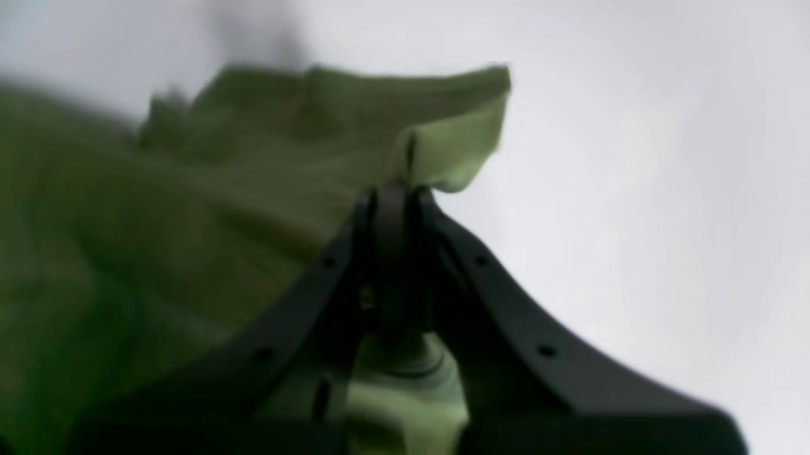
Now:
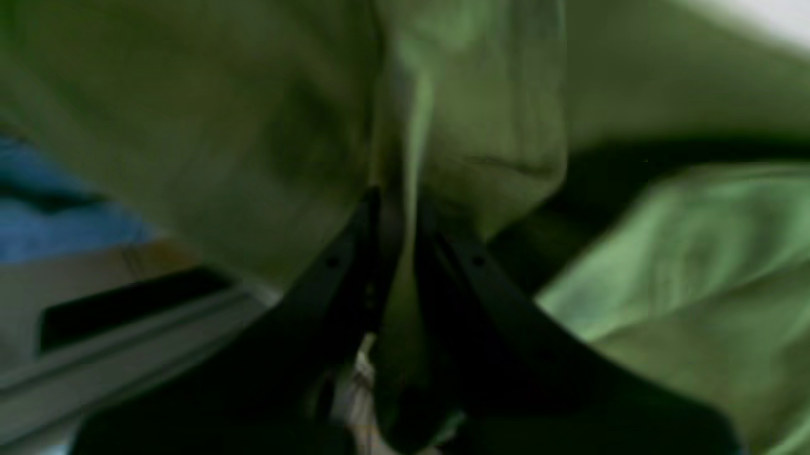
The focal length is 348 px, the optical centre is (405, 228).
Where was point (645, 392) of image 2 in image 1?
on the gripper
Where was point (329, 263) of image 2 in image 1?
on the gripper
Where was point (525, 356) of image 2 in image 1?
on the gripper
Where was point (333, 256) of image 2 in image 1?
on the gripper
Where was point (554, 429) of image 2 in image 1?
on the gripper
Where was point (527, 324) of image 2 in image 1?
on the gripper
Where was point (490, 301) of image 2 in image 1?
on the gripper
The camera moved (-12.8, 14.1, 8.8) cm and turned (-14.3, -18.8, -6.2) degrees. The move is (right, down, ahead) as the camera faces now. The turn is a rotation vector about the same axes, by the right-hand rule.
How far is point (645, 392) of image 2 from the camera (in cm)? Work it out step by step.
Match in image 1: it moves with the camera, so can't triangulate
Depth ≈ 5.1 cm
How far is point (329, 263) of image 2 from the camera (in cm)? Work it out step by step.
Match in image 1: it moves with the camera, so can't triangulate
Depth ≈ 8.4 cm
